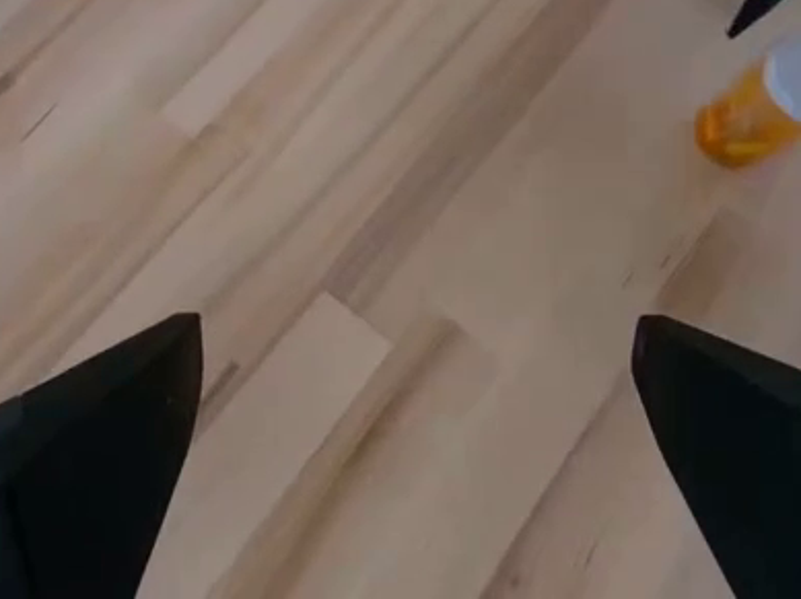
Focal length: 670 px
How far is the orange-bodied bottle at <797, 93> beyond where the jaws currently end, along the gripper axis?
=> 20.0cm
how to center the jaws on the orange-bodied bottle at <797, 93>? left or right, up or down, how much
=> right 17.9cm / up 1.4cm
